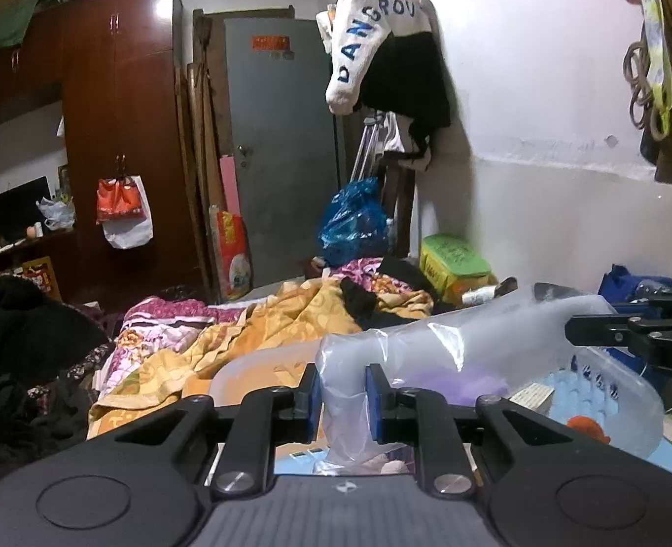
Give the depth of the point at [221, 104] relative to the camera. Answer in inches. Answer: 91.6 in
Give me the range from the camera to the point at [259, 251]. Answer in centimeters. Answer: 264.6 cm
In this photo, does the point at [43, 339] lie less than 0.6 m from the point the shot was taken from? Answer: No
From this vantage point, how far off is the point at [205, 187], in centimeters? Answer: 237.9 cm
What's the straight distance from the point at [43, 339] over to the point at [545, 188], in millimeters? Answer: 1558 mm
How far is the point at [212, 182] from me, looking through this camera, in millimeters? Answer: 2425 mm
